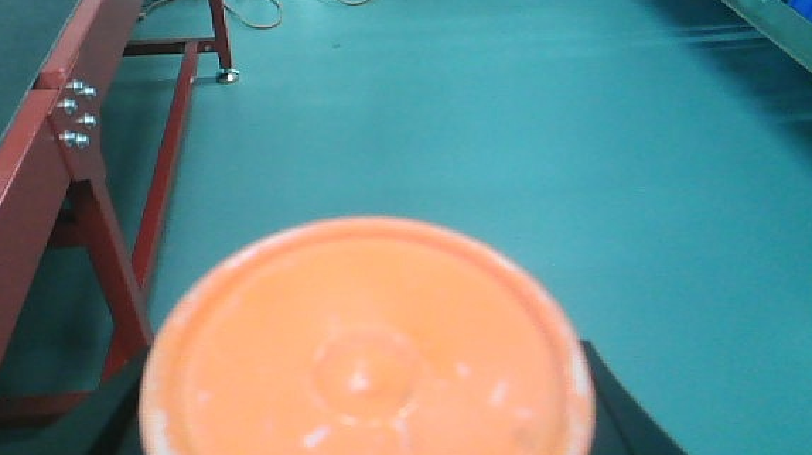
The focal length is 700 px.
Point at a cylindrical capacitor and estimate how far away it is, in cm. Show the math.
Position in the image: (367, 383)
Endpoints: (142, 388), (592, 388)
Size in pixels = 592 - 142 = 450 px
Physical size ≈ 5.5 cm
Distance from the camera = focal length × physical size / size in pixels = 700 × 5.5 / 450 = 8.6 cm
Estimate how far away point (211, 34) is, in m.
2.458
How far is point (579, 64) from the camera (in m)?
2.277
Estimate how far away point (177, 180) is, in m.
1.846
